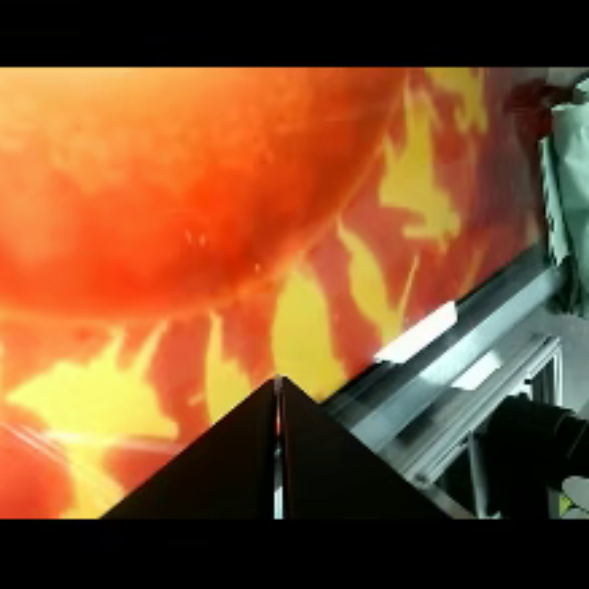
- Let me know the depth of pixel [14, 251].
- 0.347 m
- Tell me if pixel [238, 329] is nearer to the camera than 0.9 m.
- yes
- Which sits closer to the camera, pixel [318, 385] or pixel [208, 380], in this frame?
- pixel [208, 380]
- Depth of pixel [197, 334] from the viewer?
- 0.447 m
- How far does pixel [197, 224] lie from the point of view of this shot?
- 0.432 m
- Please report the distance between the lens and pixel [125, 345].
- 0.405 m
